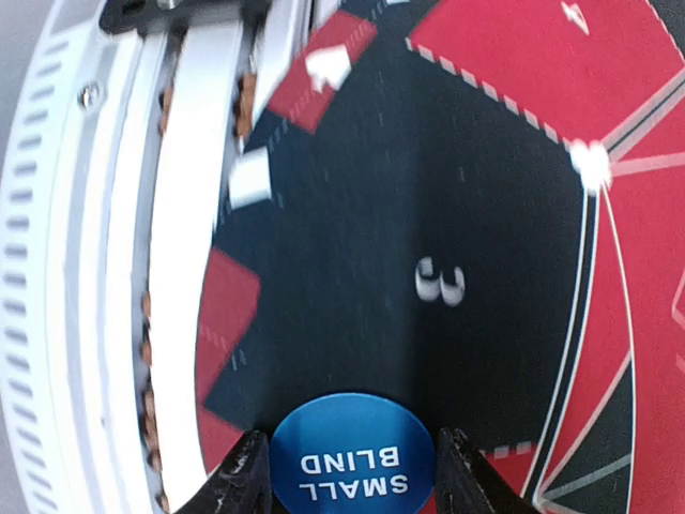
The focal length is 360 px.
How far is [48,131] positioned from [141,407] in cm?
10.9

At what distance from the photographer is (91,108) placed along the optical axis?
0.334 ft

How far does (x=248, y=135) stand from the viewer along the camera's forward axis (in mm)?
100

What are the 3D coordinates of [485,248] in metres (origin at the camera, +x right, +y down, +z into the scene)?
(0.038, -0.001, 0.095)

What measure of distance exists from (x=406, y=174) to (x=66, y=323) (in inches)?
4.79

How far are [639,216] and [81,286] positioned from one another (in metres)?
0.187

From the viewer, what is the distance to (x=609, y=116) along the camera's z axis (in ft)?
0.315

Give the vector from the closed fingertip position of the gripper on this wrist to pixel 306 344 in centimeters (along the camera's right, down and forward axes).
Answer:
(-1.3, -3.0, 0.4)

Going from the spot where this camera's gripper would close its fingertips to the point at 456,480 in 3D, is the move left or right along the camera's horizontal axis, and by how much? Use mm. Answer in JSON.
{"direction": "right", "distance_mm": 21}

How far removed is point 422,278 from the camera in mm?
96

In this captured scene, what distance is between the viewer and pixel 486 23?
0.099m

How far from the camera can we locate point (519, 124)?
0.097 m

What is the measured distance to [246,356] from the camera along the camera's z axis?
96 mm

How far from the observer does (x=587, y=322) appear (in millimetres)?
93

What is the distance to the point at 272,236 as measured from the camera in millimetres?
97

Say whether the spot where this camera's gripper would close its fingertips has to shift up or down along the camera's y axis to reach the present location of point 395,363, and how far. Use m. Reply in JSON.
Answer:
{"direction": "up", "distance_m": 0.025}

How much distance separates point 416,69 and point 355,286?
6.7cm

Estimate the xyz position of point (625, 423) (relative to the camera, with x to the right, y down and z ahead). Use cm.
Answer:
(9.5, 5.8, 9.0)

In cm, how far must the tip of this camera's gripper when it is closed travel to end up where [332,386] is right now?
2.0

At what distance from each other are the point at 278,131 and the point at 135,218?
0.170 feet

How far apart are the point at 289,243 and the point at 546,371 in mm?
83

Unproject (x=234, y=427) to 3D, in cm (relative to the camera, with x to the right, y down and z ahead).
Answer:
(-3.3, 5.1, 9.5)
